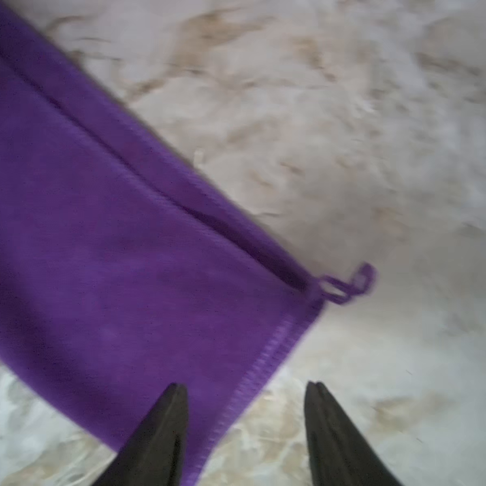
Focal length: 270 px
gripper lateral delta to the cloth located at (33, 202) - left 13 centimetres
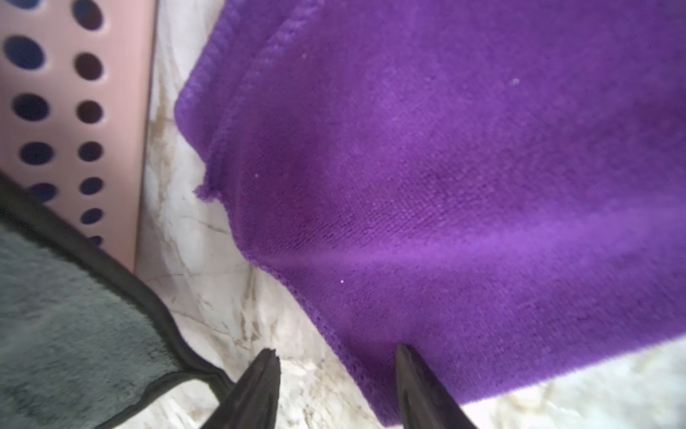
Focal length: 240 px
gripper lateral delta to the pink perforated basket located at (122, 149) - left 9 centimetres
